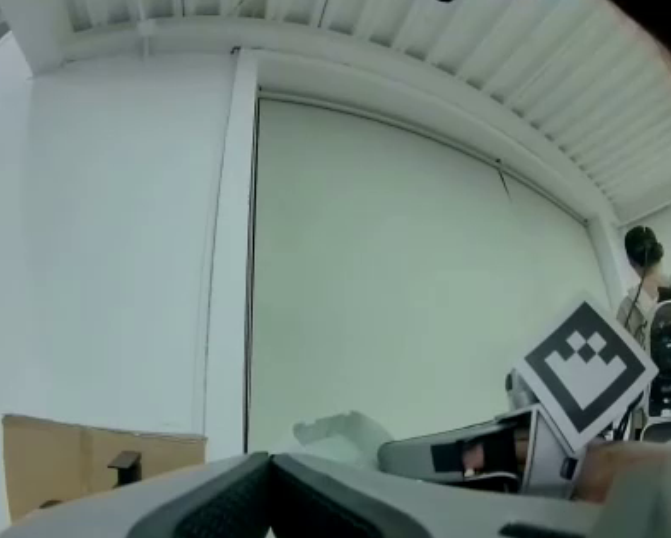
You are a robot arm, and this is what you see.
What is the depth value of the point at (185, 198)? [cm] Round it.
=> 74
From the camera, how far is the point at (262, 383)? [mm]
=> 762
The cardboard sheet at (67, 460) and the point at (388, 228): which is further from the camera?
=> point at (388, 228)
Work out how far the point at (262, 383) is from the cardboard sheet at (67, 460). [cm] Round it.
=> 63
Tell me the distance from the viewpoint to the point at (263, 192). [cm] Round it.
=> 109
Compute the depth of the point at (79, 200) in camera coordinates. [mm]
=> 604
